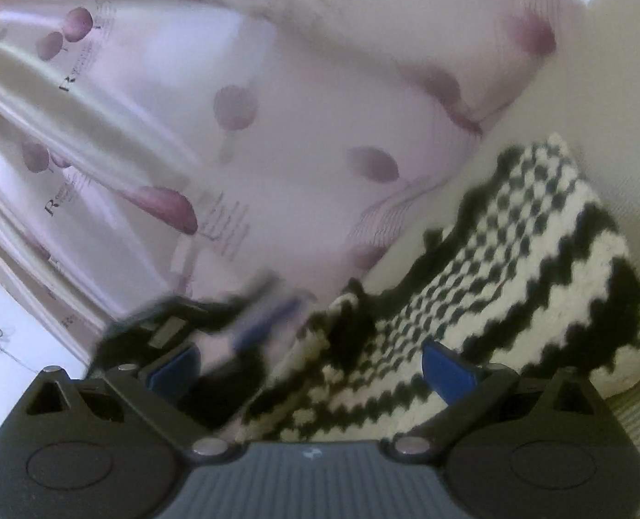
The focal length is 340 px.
Length of the straight line joining pixel (170, 61) and pixel (170, 116)? I need it in cm. Roughly is fine.
10
Pixel (170, 116) vs pixel (400, 8): is the first one nearer the camera? Answer yes or no.
No.
Tell me if pixel (170, 61) is farther away than pixel (167, 158). Answer yes or no.
No.
Roughly how far is pixel (253, 31) from pixel (400, 8) in the actual scene? I need it in cm. Roughly is fine.
20
What distance is there between pixel (301, 206) and pixel (150, 456)? I need it in cm. Roughly is fine.
51
Identify the one closer to the camera: pixel (150, 456) or pixel (301, 206).
pixel (150, 456)
Depth estimate for pixel (253, 31), please. I need it in cm. Roughly is fine.
39
